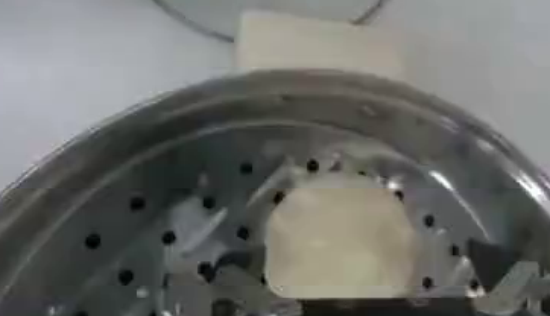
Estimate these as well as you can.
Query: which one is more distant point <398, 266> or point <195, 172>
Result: point <195, 172>
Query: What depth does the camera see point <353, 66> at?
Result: 0.219 m
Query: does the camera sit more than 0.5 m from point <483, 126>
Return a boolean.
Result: false
